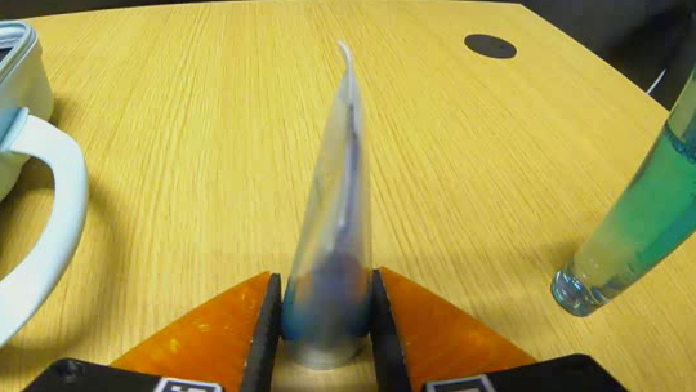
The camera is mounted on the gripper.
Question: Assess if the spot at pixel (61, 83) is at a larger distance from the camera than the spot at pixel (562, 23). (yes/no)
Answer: No.

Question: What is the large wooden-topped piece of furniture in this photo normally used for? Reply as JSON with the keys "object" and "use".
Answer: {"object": "table", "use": "providing a flat surface to put things on or work at"}

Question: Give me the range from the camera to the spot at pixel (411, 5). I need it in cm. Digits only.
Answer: 41.1

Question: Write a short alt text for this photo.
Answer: Gripper holding a clear, pointed item above a table

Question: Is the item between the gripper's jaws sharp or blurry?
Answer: Somewhat blurry

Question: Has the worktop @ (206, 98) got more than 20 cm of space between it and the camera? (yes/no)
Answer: Yes.

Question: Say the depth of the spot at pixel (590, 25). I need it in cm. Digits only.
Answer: 49.9

